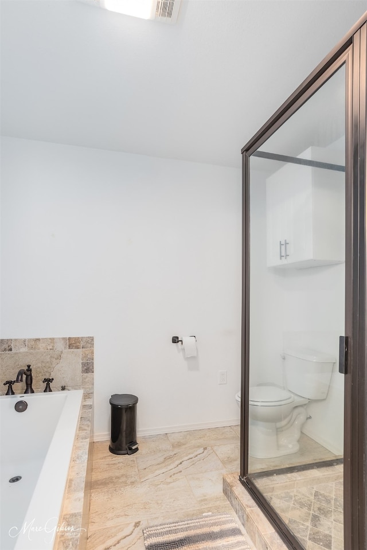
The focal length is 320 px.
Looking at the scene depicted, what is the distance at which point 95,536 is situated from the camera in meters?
1.59

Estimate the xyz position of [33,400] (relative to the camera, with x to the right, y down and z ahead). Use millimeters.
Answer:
(-1052, 881, 2248)

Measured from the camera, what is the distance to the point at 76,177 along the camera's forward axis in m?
2.61

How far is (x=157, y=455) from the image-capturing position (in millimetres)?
2395

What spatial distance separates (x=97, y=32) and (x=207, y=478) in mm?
2583

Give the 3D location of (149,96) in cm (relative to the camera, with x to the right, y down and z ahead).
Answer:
(-20, -108, 195)

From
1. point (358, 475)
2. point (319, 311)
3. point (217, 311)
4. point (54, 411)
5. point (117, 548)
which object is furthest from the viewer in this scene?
point (217, 311)

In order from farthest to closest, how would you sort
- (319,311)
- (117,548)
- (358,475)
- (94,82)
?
(94,82)
(117,548)
(319,311)
(358,475)

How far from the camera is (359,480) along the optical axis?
1.03m

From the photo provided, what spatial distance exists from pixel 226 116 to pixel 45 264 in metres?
1.73

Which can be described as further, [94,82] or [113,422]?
[113,422]

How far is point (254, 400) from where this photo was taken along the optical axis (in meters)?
1.80

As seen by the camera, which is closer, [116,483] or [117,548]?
[117,548]

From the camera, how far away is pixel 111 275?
267cm

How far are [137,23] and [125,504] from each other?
246 cm

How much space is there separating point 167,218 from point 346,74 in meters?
1.85

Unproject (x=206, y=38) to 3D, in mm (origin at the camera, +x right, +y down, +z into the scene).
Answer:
(105, -1098, 1489)

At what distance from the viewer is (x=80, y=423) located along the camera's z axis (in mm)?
2010

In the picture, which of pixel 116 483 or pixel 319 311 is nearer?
pixel 319 311

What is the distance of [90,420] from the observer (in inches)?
81.8

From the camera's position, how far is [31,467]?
2.02 metres

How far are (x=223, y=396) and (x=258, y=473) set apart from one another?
47.8 inches

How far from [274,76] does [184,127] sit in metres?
0.75
